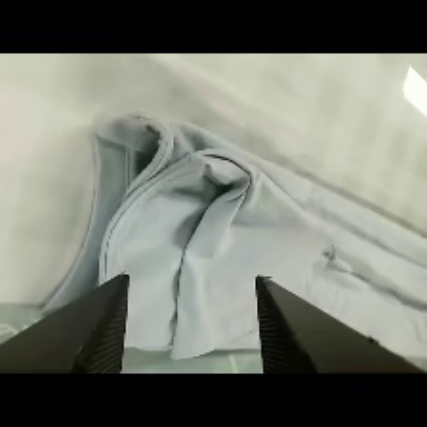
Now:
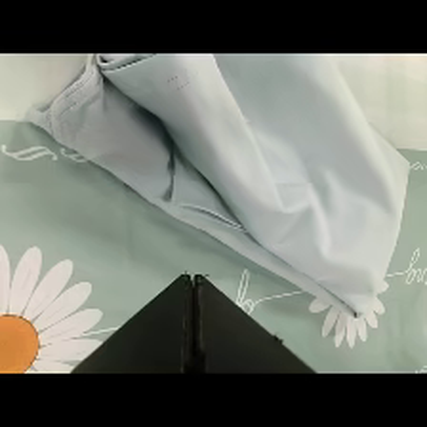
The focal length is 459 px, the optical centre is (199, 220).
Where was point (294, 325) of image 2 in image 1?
out of view
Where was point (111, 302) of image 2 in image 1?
out of view
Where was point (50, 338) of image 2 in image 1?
out of view
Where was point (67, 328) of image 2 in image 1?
out of view
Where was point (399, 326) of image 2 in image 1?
out of view
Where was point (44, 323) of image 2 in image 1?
out of view
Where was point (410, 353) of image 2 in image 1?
out of view
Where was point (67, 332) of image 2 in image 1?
out of view
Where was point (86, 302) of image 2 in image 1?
out of view
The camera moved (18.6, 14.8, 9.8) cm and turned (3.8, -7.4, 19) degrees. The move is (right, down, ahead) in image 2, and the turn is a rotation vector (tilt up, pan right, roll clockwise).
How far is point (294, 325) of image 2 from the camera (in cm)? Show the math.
Match in image 1: out of view, so can't triangulate
Estimated depth: about 39.6 cm
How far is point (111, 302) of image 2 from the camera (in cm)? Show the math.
Match in image 1: out of view, so can't triangulate
Estimated depth: about 30.2 cm
